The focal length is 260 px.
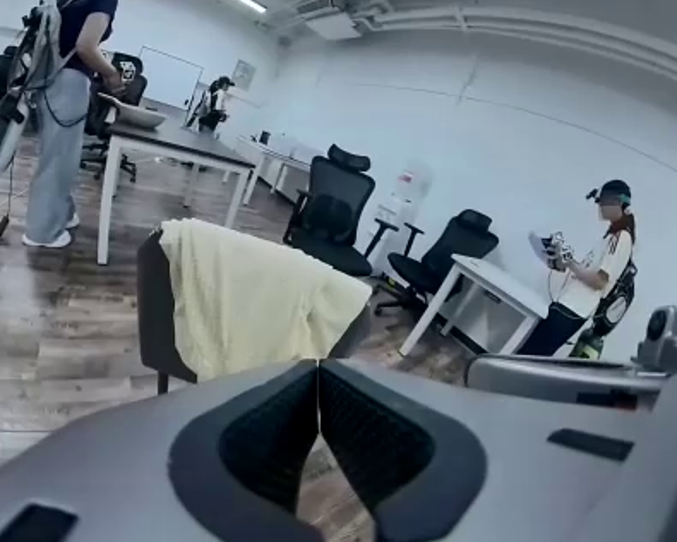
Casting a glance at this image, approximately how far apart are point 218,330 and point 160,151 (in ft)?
3.98

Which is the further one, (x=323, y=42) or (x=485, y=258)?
(x=323, y=42)

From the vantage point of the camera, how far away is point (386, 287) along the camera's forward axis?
8.292ft

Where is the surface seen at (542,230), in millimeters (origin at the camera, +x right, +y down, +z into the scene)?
(1627, -273, 1780)

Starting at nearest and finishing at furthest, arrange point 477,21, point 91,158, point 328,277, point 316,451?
point 328,277
point 316,451
point 477,21
point 91,158

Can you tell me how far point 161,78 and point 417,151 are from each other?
4330 millimetres

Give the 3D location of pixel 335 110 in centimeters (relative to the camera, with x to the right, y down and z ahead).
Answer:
(-1.8, -229.0, 327.6)

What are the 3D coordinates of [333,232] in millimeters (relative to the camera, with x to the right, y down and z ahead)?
(-35, -275, 1834)

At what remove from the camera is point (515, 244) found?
192.6cm

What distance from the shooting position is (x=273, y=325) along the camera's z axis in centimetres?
28.2

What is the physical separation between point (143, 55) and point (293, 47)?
291.3 centimetres

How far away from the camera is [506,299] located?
122.4 centimetres

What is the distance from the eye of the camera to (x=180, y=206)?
2.13 metres

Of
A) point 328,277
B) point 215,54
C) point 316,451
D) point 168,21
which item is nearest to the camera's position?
point 328,277

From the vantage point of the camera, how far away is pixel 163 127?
1.30m

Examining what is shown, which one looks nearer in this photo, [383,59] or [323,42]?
[383,59]

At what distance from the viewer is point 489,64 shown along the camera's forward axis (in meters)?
1.90

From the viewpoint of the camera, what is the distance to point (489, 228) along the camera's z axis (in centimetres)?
205.9

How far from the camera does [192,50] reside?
309.5 centimetres

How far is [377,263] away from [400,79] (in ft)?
7.28

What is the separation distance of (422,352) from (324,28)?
4.29 metres

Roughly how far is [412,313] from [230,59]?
5199 millimetres

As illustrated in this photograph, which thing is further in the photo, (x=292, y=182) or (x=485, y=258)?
(x=292, y=182)
